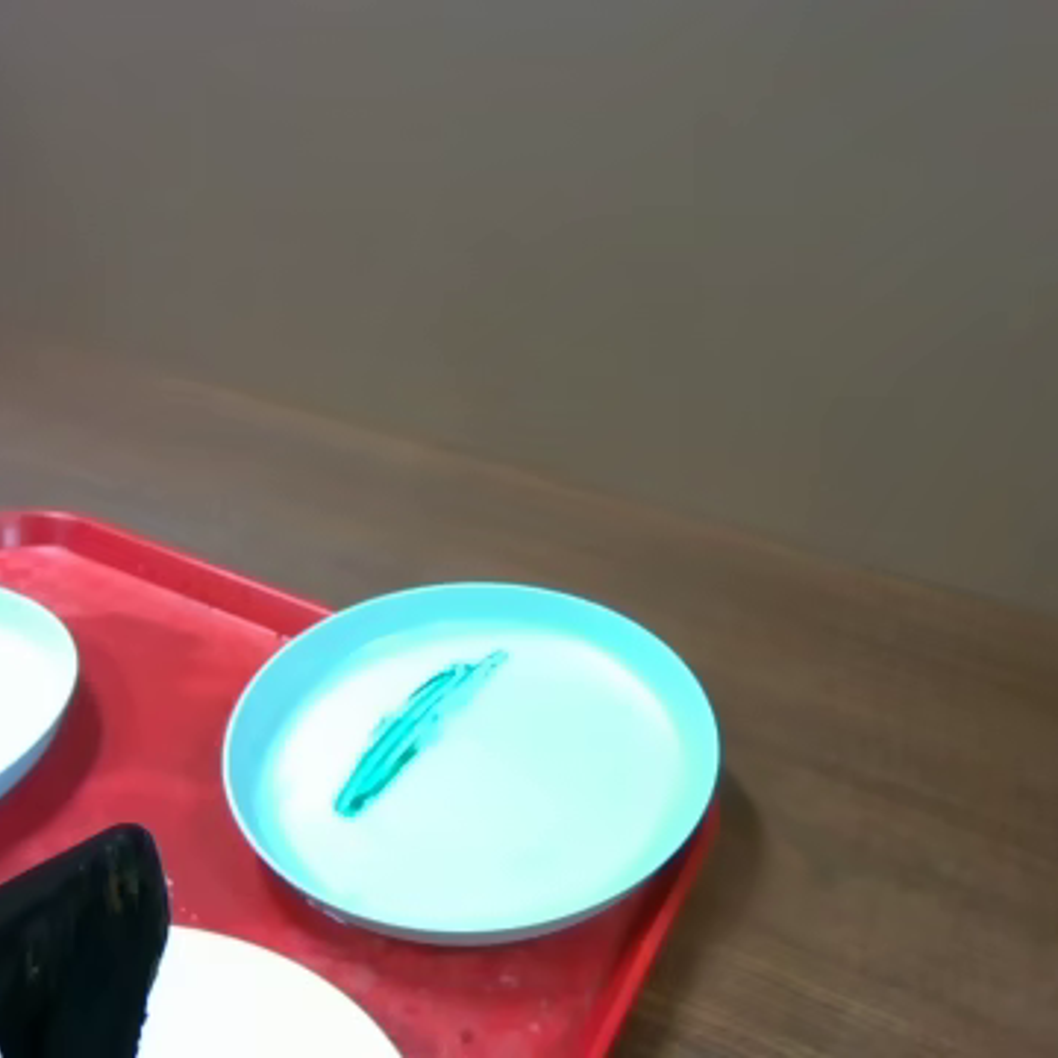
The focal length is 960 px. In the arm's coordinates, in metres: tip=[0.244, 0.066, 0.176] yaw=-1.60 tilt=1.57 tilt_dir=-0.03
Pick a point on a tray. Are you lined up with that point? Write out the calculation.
Tray: at (177, 627)
Where the gripper would land if it went straight down: below the picture
Offset right in the picture ~ -0.183 m
Offset up in the picture ~ 0.308 m
Picture right, in the arm's axes = (cos(yaw), sin(yaw)) = (cos(-1.60), sin(-1.60)) = (-0.029, -1.000)
Picture up, in the arm's axes = (-sin(yaw), cos(yaw)) = (1.000, -0.029)
Move = offset right * picture right + offset up * picture up = -0.183 * (-0.029, -1.000) + 0.308 * (1.000, -0.029) = (0.313, 0.174) m
Goal = tip + move = (0.244, 0.066) + (0.313, 0.174) = (0.557, 0.240) m
Length of the move = sqrt(0.313**2 + 0.174**2) = 0.358 m
Lined up (within 0.02 m)? 0.358 >= 0.02, so no
